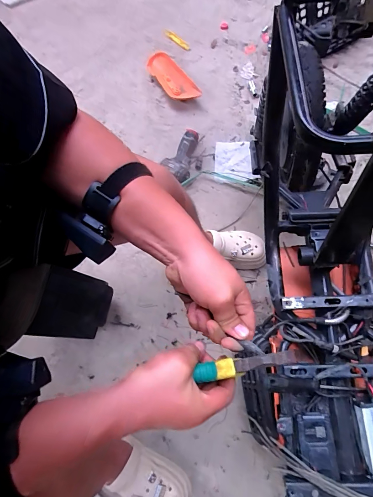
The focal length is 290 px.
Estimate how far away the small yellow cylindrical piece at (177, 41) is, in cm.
120.9
